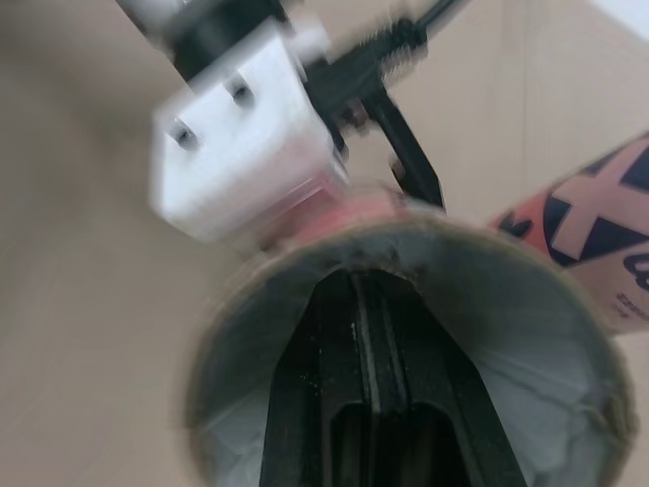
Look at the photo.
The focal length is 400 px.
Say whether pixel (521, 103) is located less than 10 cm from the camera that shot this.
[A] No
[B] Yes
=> A
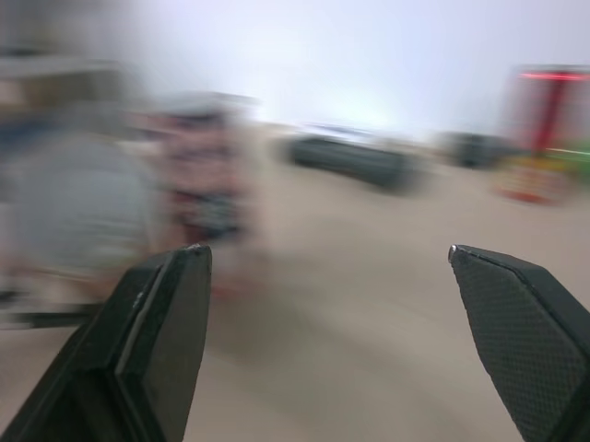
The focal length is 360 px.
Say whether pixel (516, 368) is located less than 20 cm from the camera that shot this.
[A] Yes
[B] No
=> A
